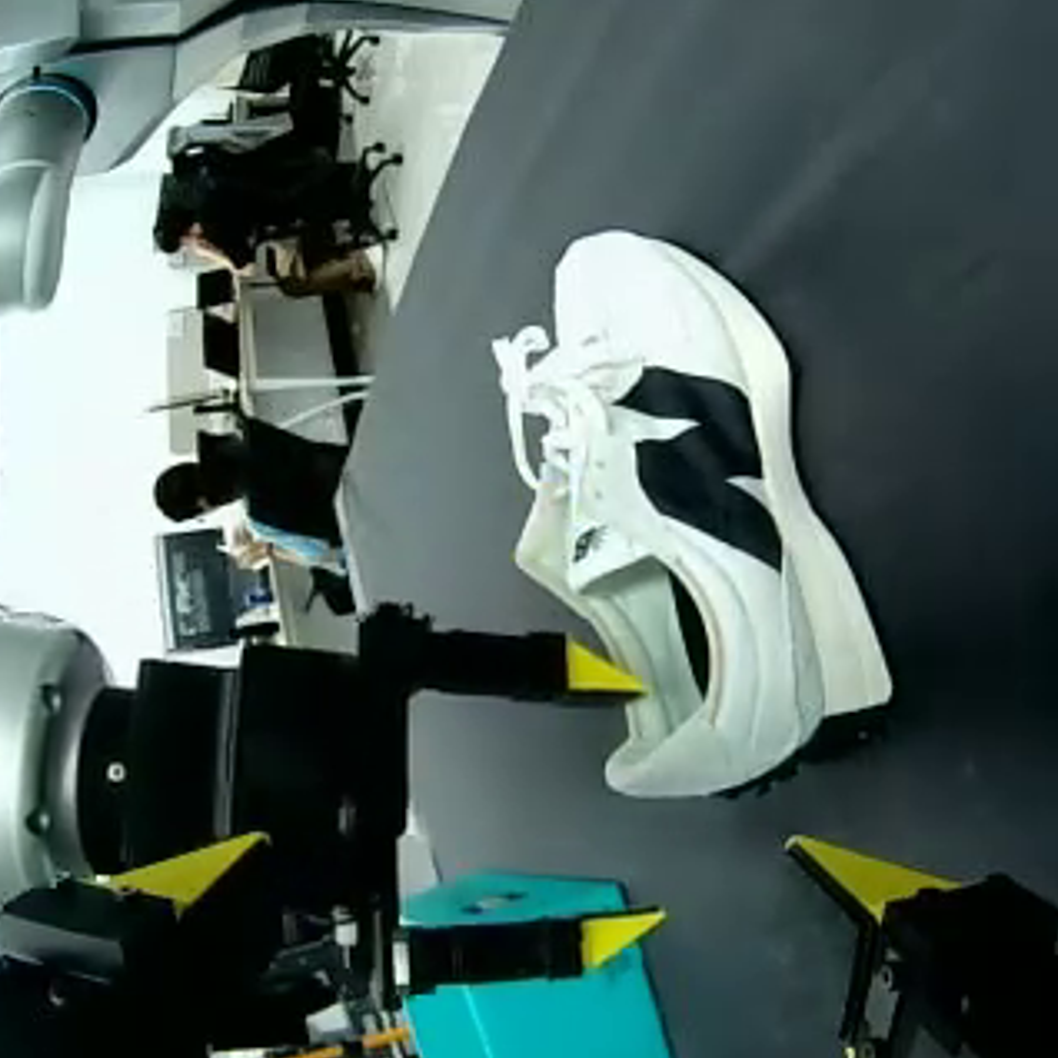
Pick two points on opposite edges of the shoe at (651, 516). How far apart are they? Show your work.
True size ≈ 13.3 cm
Opposite edges: (516, 561), (797, 469)
Apparent size = √((797 − 516)² + (561 − 469)²) = 296 px
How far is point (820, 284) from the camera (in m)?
0.272
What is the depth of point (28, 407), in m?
2.953
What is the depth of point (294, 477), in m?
2.159
